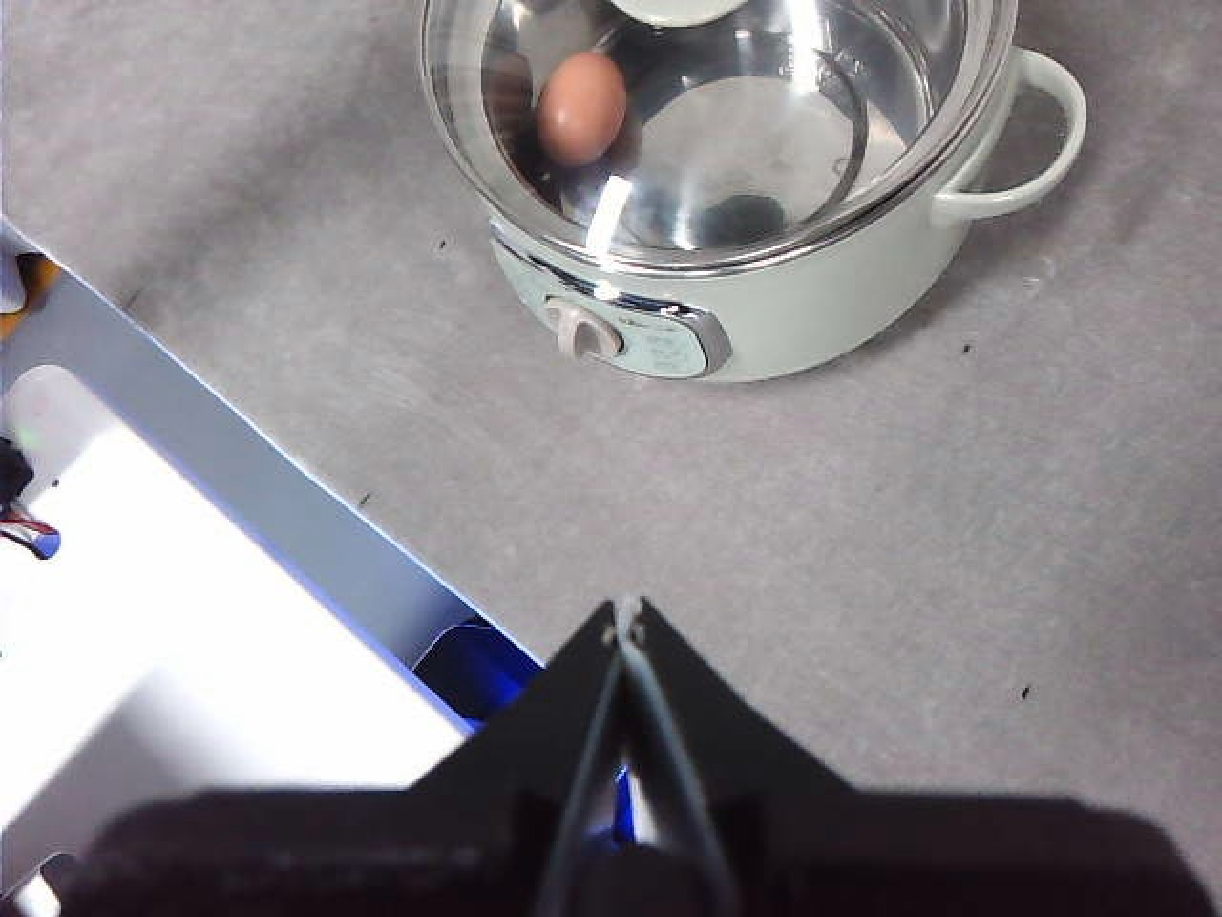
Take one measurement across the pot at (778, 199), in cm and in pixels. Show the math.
Physical size ~ 22.2 cm
Endpoints: (480, 191), (1049, 191)
Apparent size = 1049 - 480 = 569 px
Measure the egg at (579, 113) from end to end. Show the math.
Physical size ~ 5.6 cm
Endpoints: (559, 164), (603, 56)
Apparent size = sqrt((603 - 559)**2 + (164 - 56)**2) = 117 px
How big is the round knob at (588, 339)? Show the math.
Physical size ~ 3.6 cm
Endpoints: (544, 313), (613, 354)
Apparent size = sqrt((613 - 544)**2 + (354 - 313)**2) = 80 px
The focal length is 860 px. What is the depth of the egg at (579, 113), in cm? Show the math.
Distance from the camera = focal length * physical size / apparent size = 860 * 5.6 / 117 = 41.2 cm
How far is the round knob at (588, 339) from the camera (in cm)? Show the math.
Distance from the camera = focal length * physical size / apparent size = 860 * 3.6 / 80 = 38.7 cm
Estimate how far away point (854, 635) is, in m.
0.409
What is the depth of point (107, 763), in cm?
46.2
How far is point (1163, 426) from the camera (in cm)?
40.3
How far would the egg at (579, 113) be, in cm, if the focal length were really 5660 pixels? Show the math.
Distance from the camera = focal length * physical size / apparent size = 5660 * 5.6 / 117 = 270.9 cm
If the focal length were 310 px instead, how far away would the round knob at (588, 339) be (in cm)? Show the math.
Distance from the camera = focal length * physical size / apparent size = 310 * 3.6 / 80 = 13.9 cm
